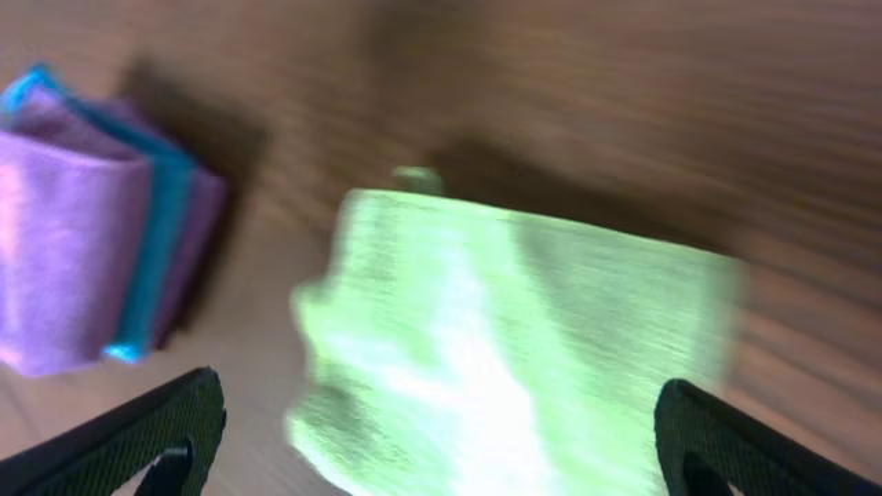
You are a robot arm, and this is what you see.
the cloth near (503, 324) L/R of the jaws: Right.
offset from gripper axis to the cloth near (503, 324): 0.024 meters to the right, 0.024 meters down.
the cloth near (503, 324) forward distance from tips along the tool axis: 0.067 meters.
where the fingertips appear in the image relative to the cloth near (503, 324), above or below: Below.
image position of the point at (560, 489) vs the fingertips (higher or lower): Lower.
